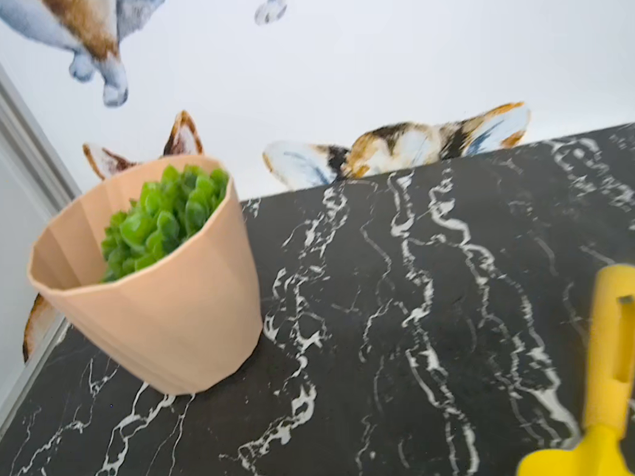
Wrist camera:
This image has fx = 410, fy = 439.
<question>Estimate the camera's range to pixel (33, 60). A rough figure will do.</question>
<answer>From where the picture was taken, pixel (33, 60) is about 43 cm away.</answer>
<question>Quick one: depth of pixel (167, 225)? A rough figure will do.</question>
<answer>The distance from the camera to pixel (167, 225) is 24 cm.</answer>
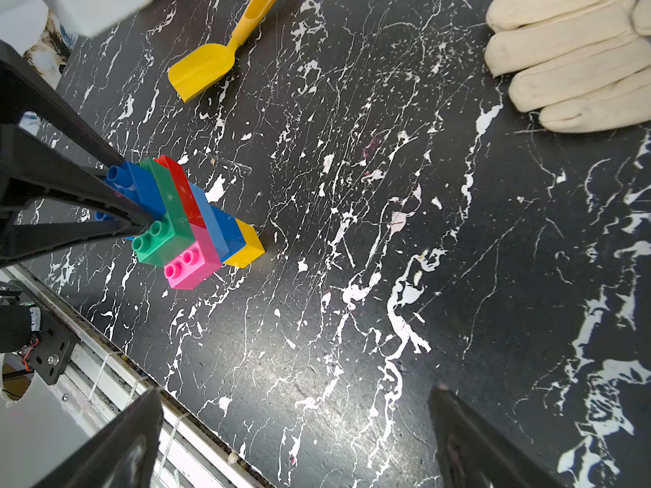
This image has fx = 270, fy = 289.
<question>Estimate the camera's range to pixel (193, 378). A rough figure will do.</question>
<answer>From where the picture was taken, pixel (193, 378) is about 29 cm away.</answer>
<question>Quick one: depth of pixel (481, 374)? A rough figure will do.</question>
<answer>The distance from the camera to pixel (481, 374) is 22 cm.</answer>
